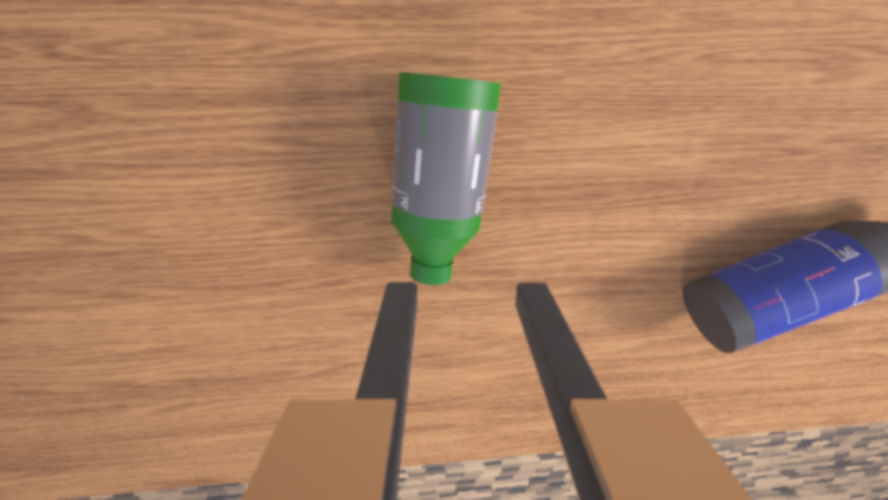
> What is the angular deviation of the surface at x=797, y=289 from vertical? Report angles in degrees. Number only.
54
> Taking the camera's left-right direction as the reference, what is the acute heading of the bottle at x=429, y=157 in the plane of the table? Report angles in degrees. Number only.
84
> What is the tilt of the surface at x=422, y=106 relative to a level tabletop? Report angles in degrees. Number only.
33
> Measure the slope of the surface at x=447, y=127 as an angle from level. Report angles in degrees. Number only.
4
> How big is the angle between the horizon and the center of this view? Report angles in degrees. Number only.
66
